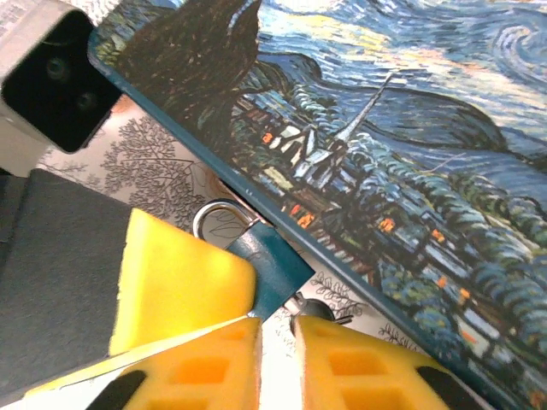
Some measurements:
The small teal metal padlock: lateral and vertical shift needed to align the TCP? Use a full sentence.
Lining up the fingers on the small teal metal padlock means moving them 0.00 m to the right and 0.01 m up.
